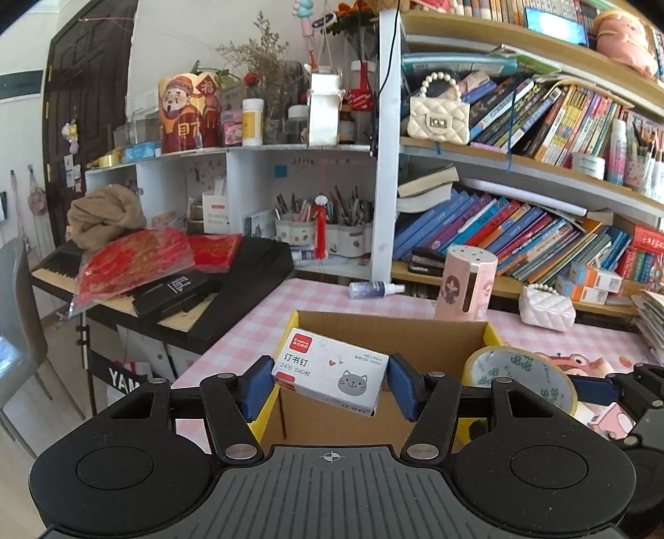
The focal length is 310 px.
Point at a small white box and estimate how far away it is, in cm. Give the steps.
Location: (330, 371)
Edges: (278, 355), (380, 387)
Span in pixels = √((380 − 278)² + (387 − 355)²) = 107 px
True span ≈ 4.8 cm
Distance from the camera = focal length × true span ÷ span in pixels = 310 × 4.8 ÷ 107 = 13.9 cm
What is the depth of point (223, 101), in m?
0.763
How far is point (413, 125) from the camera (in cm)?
52.6
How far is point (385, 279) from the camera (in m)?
0.665
